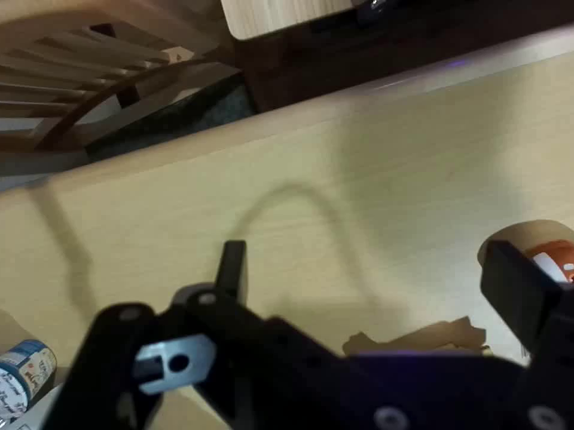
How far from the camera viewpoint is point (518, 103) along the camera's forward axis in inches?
18.39

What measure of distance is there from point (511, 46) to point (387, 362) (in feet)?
1.51

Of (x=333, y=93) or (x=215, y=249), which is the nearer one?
(x=333, y=93)

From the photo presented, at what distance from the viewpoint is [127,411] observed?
0.08 metres

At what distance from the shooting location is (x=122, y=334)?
0.10 metres

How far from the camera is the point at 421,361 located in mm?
95

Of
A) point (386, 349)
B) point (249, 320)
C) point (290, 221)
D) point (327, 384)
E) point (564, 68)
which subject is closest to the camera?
point (327, 384)

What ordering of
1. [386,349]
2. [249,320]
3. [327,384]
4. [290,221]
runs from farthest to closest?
[386,349] → [290,221] → [249,320] → [327,384]

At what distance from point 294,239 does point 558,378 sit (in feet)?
1.60

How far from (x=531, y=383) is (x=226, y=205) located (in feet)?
1.66

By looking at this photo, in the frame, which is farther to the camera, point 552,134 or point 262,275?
point 262,275

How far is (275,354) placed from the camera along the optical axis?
3.43 inches

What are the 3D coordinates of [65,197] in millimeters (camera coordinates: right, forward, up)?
(-306, 605, 24)

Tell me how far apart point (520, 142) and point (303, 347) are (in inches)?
18.73

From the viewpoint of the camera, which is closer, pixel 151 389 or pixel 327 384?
pixel 327 384

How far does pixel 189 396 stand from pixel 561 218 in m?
0.58

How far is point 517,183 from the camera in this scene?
1.622 feet

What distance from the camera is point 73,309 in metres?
0.67

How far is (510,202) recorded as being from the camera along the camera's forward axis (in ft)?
1.65

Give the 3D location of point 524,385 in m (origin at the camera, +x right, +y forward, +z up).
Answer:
(0.041, 0.077, -0.030)

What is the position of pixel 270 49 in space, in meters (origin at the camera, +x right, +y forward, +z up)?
(-0.045, 1.188, 0.449)

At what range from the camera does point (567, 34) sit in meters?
0.44
